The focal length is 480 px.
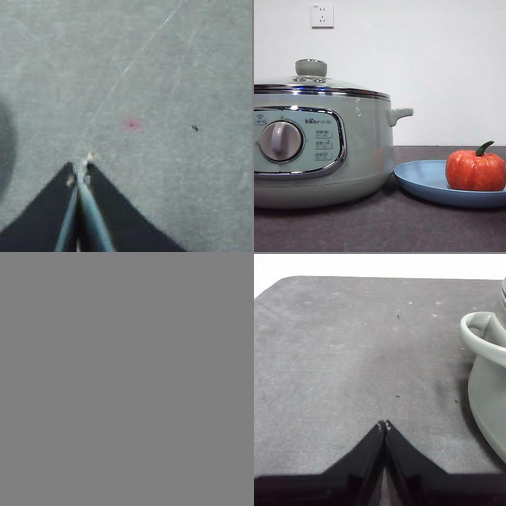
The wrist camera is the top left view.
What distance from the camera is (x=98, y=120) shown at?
11.60 inches

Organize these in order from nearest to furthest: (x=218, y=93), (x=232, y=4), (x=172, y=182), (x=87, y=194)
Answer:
(x=87, y=194), (x=172, y=182), (x=218, y=93), (x=232, y=4)

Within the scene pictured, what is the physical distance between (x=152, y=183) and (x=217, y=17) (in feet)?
0.555

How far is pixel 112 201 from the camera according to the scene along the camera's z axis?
4.15 inches

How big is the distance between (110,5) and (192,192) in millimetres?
195

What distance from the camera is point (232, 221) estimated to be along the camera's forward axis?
244mm

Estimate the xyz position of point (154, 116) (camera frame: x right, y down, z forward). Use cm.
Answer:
(1.7, -0.6, 29.6)

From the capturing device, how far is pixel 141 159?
27.2 cm

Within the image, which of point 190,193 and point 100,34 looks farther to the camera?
point 100,34

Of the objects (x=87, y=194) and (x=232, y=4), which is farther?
(x=232, y=4)

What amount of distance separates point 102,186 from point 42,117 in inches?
7.50

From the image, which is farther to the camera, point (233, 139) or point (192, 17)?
point (192, 17)

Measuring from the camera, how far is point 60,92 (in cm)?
31.4

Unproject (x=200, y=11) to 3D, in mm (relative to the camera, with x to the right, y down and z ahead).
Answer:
(58, -90, 380)

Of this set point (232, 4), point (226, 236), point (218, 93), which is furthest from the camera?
point (232, 4)

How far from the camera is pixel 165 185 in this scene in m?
0.259

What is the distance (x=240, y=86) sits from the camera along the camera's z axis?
1.030ft

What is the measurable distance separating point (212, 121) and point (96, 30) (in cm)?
12.5

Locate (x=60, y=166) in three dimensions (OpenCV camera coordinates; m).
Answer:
(-0.036, 0.023, 0.269)

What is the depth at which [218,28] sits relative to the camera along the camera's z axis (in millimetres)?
363

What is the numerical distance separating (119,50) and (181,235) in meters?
0.154

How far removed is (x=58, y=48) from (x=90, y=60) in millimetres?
29

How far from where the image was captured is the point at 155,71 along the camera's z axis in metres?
0.327
